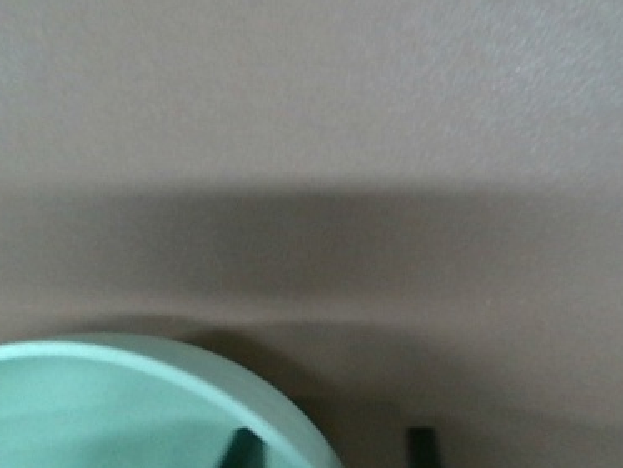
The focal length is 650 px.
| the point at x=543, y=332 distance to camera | 167 mm. |
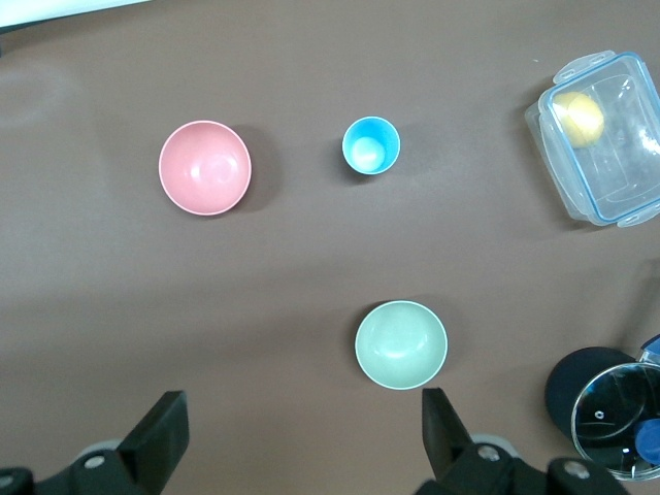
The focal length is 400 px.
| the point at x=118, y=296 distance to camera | 649 mm. |
